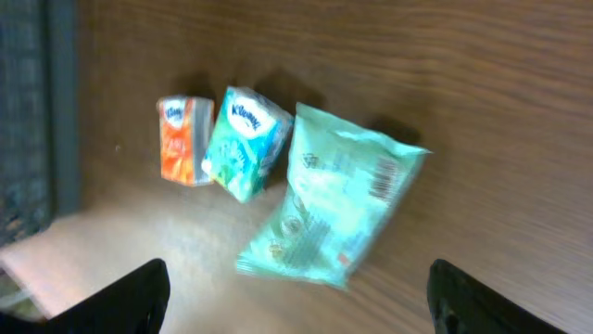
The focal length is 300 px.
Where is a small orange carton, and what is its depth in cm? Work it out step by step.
Position in the image: (186, 112)
Edges: (185, 96), (185, 185)
Span in the image = 185 - 96 = 89 px
True span ~ 7.7 cm
Depth = focal length * true span / span in the image = 300 * 7.7 / 89 = 26.0 cm
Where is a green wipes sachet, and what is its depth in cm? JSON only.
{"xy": [353, 168], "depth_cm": 17.1}
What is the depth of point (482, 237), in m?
0.179
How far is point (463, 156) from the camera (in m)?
0.178
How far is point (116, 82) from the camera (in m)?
0.345
